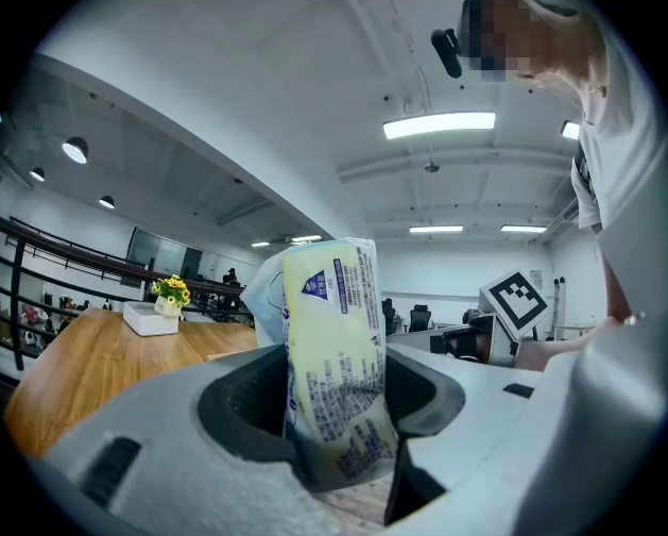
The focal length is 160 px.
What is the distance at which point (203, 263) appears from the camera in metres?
5.18

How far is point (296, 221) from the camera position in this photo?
5.12 metres

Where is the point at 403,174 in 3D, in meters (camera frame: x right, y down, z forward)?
(1.368, -1.840, 2.786)

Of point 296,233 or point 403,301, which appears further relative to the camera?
point 296,233

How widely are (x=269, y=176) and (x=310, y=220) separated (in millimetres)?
882

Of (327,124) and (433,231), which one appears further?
(433,231)

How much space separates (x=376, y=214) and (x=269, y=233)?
13.997 ft

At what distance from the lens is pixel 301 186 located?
2092 mm

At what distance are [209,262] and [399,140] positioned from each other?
276.37 inches

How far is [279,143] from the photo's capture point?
1.69 metres

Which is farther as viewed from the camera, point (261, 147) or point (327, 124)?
point (327, 124)

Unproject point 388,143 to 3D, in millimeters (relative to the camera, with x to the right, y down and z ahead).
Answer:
(914, -2097, 2229)

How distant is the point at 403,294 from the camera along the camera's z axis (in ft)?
15.23

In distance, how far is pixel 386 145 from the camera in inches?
89.48

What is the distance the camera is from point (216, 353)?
0.52 metres

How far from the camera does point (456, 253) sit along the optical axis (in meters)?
4.05

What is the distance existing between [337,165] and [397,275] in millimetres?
3558
